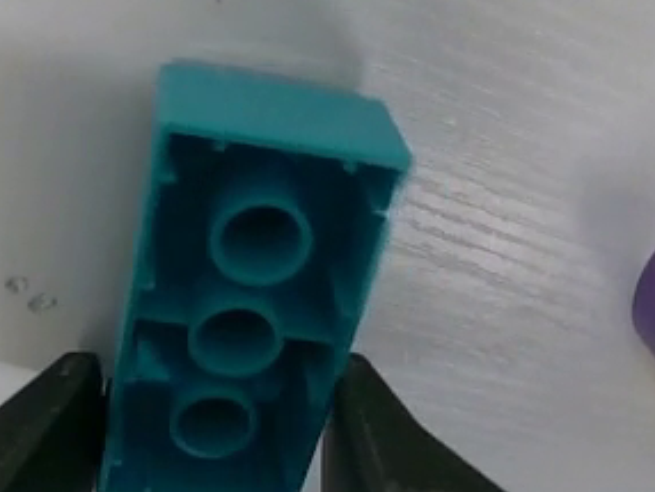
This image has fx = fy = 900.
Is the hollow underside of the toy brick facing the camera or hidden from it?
The hollow underside is facing the camera.
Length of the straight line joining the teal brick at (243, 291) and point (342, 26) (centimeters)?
~3.8 cm
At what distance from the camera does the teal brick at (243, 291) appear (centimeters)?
Maybe 12.0 cm.
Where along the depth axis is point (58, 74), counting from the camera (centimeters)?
It's about 12.0 cm away.
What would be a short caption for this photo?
Toy brick between gripper fingers
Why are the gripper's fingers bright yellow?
They aren't yellow; the fingers are black.
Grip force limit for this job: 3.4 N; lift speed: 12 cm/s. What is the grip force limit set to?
3.4 N
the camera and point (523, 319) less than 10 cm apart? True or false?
False
